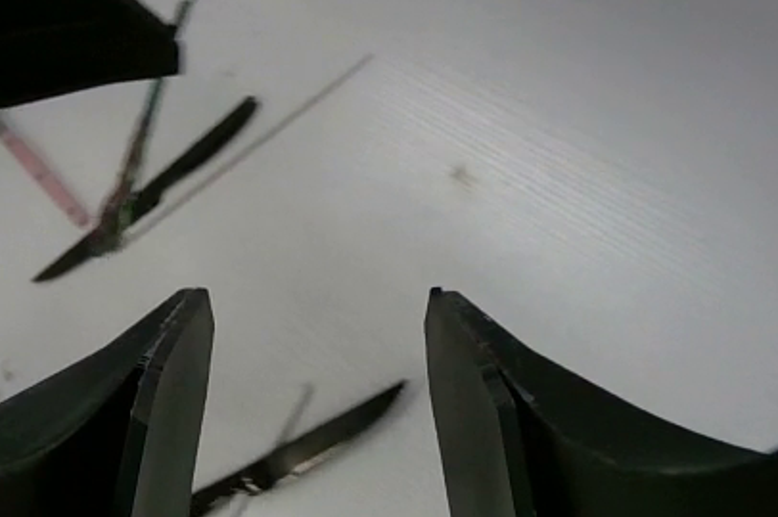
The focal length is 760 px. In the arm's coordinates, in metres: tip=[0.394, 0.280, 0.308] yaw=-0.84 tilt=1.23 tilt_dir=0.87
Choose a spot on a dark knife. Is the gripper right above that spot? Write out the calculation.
Dark knife: pixel (297, 456)
Spot straight below the gripper: (525, 411)
Gap right in the picture ≈ -0.131 m
Gap up in the picture ≈ -0.022 m
Picture right, in the arm's axes = (cos(yaw), sin(yaw)) = (cos(-0.84), sin(-0.84)) = (0.667, -0.745)
Picture up, in the arm's axes = (-sin(yaw), cos(yaw)) = (0.745, 0.667)
Move = gap right × picture right + gap up × picture up = -0.131 × (0.667, -0.745) + (-0.022) × (0.745, 0.667) = (-0.104, 0.083) m
New position = tip + move = (0.394, 0.280) + (-0.104, 0.083) = (0.290, 0.363) m
Distance to move = √((-0.104)² + 0.083²) = 0.133 m
Lined up (within 0.02 m)? 0.133 ≥ 0.02, so no
